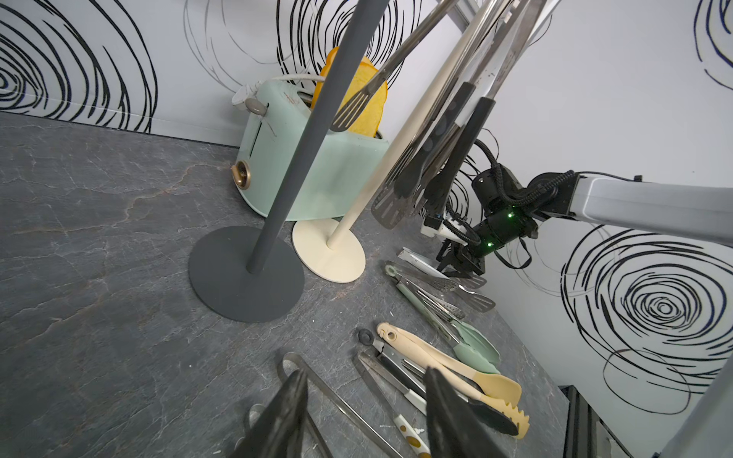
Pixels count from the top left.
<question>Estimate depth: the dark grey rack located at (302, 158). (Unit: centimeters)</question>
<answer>23.4 cm, roughly.</answer>
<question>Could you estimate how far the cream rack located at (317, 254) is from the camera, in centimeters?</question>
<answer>Roughly 41.3 cm from the viewpoint.</answer>
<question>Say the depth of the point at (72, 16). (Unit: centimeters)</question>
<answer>I'd say 29.9 cm.</answer>
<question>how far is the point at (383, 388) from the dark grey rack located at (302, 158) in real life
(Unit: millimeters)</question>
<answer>Roughly 280 mm.</answer>
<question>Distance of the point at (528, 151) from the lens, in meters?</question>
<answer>0.615 m, roughly.</answer>
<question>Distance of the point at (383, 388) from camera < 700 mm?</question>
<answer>yes</answer>
